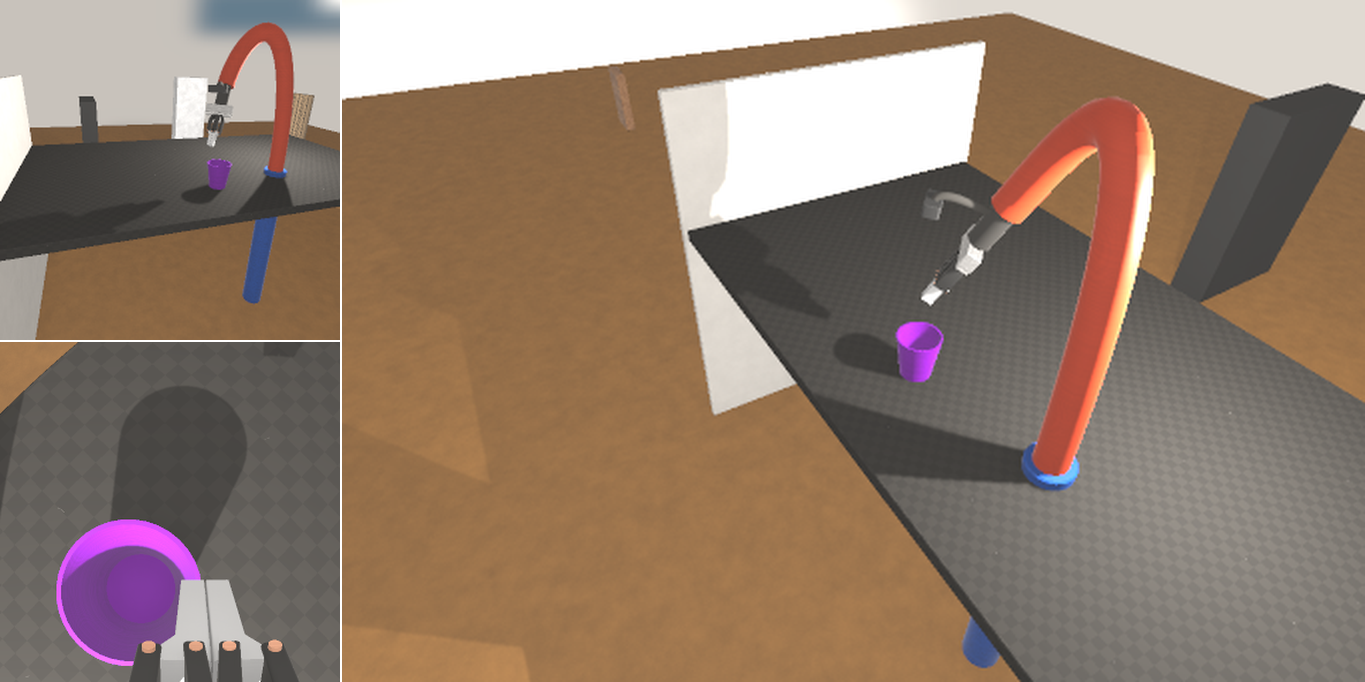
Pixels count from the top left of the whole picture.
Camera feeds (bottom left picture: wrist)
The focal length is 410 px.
**quick check: the spot at pixel column 84, row 559 or the spot at pixel column 40, row 502 closer to cam? Reply in plain English.**
The spot at pixel column 84, row 559, it seems.

**Estimate the camera's range to the spot at pixel column 50, row 562. Reply in plain English.**
The depth is 13.0 in.

**Looking at this photo, what's the depth of the cup at column 122, row 587? Reply in plain English.**
Approximately 12.6 in.

**what depth is the spot at pixel column 268, row 373 at
Reply in plain English.**
About 13.8 in from the camera.

